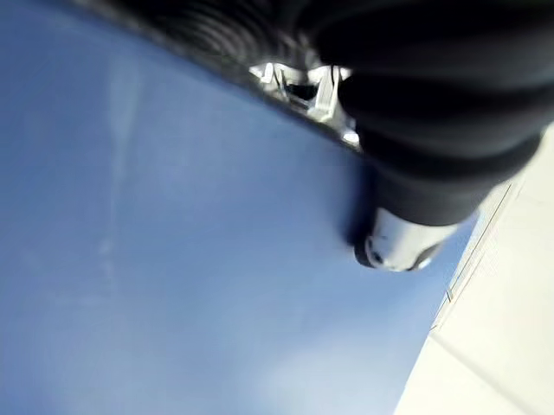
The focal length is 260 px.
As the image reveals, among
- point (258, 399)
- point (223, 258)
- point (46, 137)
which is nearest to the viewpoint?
point (46, 137)

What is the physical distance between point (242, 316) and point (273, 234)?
26 millimetres

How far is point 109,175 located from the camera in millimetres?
49

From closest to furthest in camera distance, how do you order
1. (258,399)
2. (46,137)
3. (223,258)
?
(46,137) < (223,258) < (258,399)

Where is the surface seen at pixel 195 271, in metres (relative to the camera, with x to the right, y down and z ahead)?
(-0.021, 0.014, 0.062)

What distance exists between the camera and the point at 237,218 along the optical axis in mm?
62

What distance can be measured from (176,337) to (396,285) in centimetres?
8.3

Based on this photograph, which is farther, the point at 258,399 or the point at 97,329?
the point at 258,399

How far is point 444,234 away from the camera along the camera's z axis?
74mm

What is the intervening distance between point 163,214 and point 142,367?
39 millimetres

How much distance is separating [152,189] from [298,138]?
0.112ft

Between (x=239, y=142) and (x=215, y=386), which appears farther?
(x=215, y=386)

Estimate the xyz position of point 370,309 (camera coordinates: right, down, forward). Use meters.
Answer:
(0.034, 0.037, 0.102)

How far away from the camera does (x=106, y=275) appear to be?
2.12 inches

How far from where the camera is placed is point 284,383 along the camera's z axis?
0.09 meters

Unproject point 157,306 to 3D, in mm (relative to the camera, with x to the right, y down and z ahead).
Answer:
(-29, 21, 60)

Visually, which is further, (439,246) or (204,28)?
(439,246)

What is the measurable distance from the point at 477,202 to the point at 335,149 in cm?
3.8

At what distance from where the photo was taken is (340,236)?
81 mm

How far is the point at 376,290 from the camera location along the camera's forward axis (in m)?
0.10

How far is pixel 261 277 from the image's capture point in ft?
0.24

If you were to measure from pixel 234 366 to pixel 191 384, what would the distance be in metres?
0.01

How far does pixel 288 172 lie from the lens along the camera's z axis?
65mm
